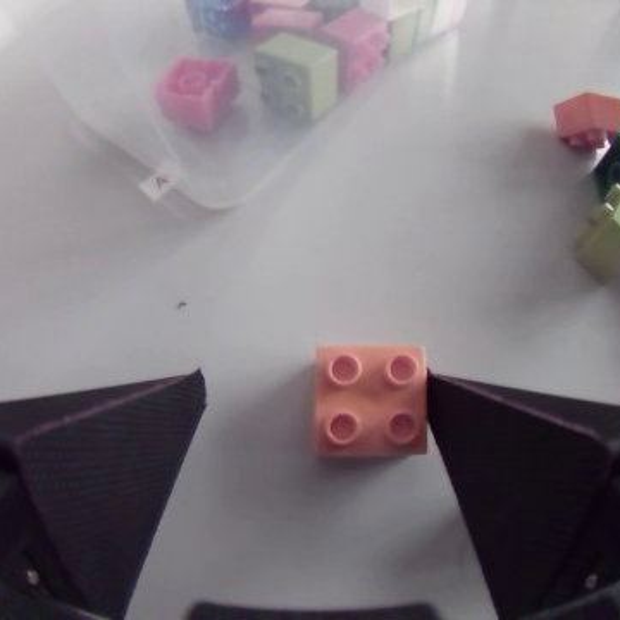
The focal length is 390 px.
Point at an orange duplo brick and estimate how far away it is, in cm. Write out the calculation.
Pixel: (372, 400)
Endpoints: (314, 401), (426, 401)
Span in pixels = 426 - 314 = 112 px
Physical span: about 3.1 cm
Depth = focal length * physical span / span in pixels = 390 * 3.1 / 112 = 10.8 cm
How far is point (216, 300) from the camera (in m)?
0.137
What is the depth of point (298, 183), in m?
0.157
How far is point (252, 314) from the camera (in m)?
0.135
